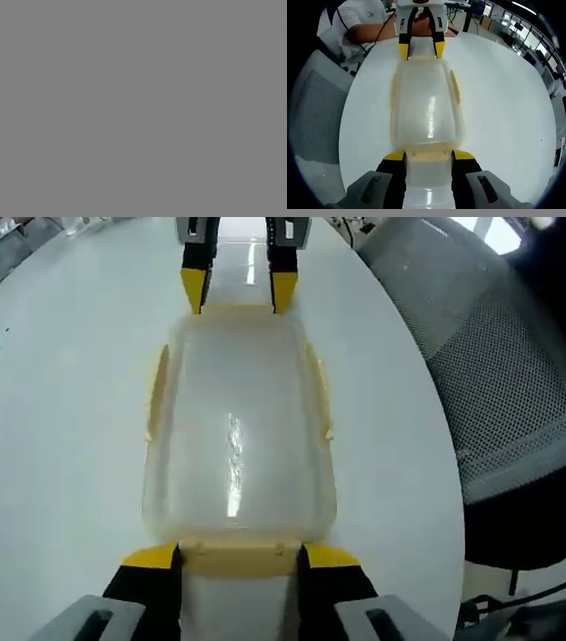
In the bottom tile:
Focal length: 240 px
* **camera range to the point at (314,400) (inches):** 6
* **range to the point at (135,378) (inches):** 6
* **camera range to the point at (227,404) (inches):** 6
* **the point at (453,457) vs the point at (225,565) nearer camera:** point at (225,565)
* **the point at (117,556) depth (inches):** 4
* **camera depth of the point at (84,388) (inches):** 6
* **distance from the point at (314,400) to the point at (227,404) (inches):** 2
